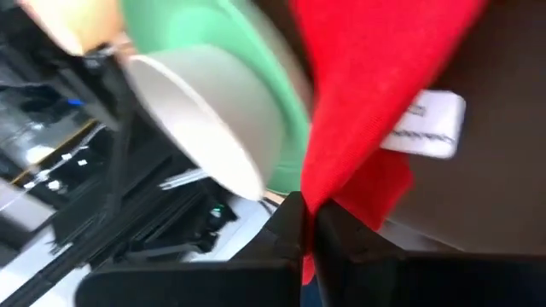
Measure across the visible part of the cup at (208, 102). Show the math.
Physical size: about 12.5 cm
Edges: (158, 52), (273, 167)
Apparent size = sqrt((273 - 158)^2 + (167 - 52)^2) = 163 px
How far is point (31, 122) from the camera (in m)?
2.81
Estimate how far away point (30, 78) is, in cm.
48.2
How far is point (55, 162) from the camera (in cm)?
297.5
